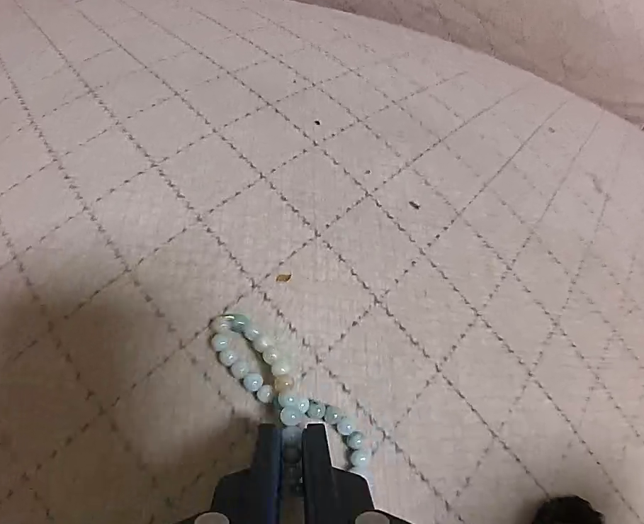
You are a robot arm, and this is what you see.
Q: The spot at pixel column 67, row 335 and the spot at pixel column 387, row 118: how much farther off is the second one? [mm] No need to be exact.
A: About 105 millimetres
Q: Find the depth of the spot at pixel column 129, row 222. [mm] No need to be exact.
A: About 154 millimetres
Q: Measure the spot at pixel column 423, row 292 to the spot at pixel column 129, row 222, straight line. [mm] No need to be exact.
A: About 117 millimetres
Q: So how far away from us is the spot at pixel column 423, row 292 in this picture? [mm] No need to be exact.
A: About 170 millimetres
